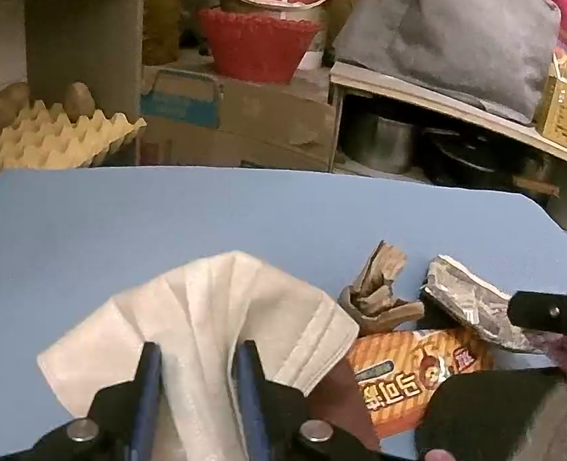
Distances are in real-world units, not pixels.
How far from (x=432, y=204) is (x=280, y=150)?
32.7 centimetres

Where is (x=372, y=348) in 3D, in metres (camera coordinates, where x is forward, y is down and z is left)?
(0.247, 0.072, -0.058)

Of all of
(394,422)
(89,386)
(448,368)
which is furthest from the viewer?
(448,368)

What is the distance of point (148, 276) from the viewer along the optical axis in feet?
0.916

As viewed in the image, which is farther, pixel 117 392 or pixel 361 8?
pixel 361 8

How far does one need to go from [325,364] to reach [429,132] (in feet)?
2.883

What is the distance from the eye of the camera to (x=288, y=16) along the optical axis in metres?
0.859

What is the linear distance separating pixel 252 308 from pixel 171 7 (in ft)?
2.844

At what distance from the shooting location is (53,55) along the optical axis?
672 millimetres

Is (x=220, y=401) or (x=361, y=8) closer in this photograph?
(x=220, y=401)

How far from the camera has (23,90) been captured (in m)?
0.647

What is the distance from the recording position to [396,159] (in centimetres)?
91.6

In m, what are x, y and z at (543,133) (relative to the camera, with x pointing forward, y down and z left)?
(0.757, -0.211, -0.584)

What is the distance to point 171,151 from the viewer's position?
757 mm

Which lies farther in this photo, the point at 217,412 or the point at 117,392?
the point at 217,412

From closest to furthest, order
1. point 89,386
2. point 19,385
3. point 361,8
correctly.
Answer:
point 89,386, point 19,385, point 361,8

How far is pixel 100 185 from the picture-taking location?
1.230 ft

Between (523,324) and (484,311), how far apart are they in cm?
7.9

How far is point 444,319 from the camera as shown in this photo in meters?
0.282

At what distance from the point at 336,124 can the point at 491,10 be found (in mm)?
457

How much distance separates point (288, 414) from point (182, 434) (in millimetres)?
43

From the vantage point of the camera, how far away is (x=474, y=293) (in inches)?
12.10

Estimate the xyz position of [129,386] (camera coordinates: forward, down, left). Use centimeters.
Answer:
(8.7, 3.7, 3.5)
